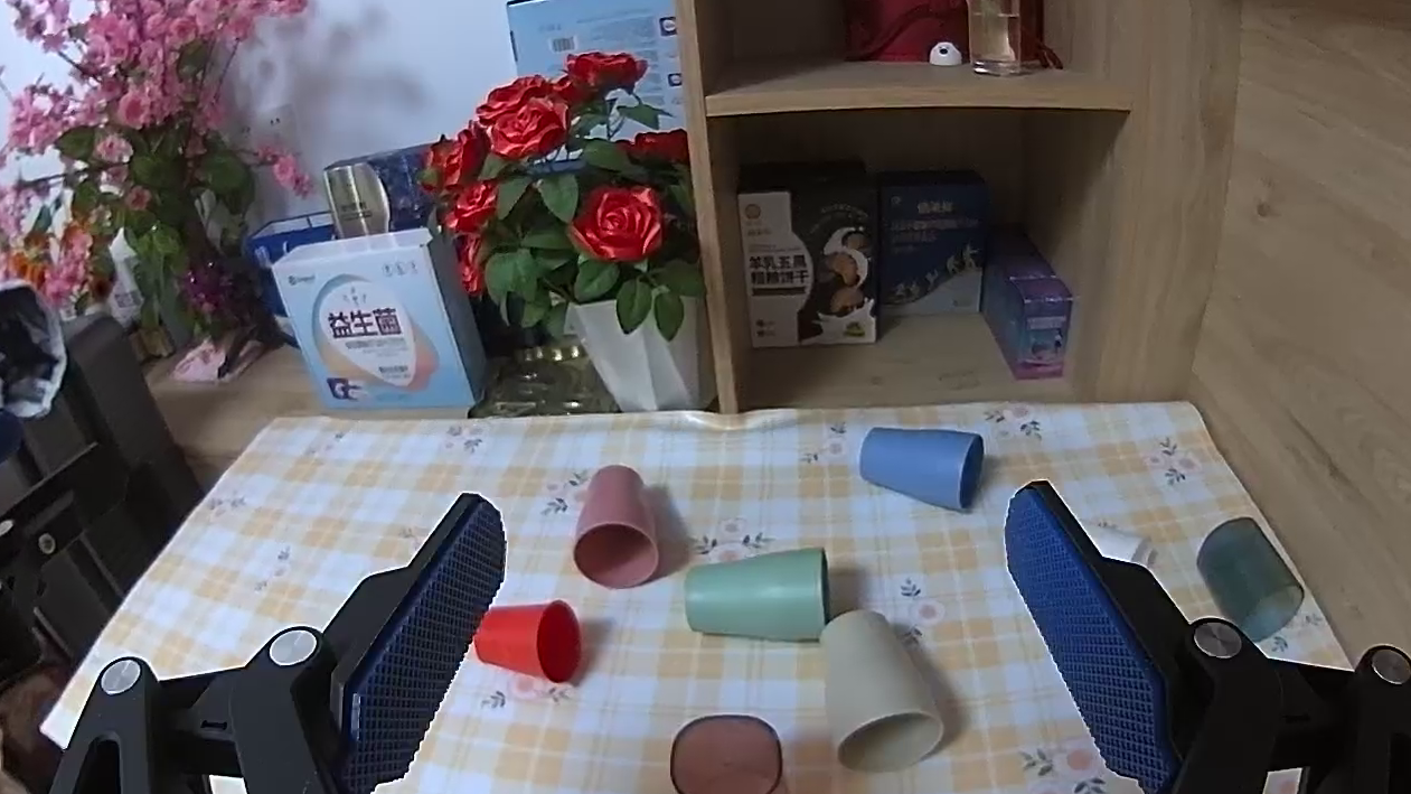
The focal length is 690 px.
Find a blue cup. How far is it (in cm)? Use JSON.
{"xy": [937, 468], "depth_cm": 59.0}
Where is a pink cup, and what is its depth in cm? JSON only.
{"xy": [613, 549], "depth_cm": 58.7}
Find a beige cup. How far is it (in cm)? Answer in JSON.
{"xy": [881, 701], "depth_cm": 37.4}
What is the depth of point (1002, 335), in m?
0.89
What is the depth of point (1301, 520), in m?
0.47
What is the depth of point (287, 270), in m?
0.80
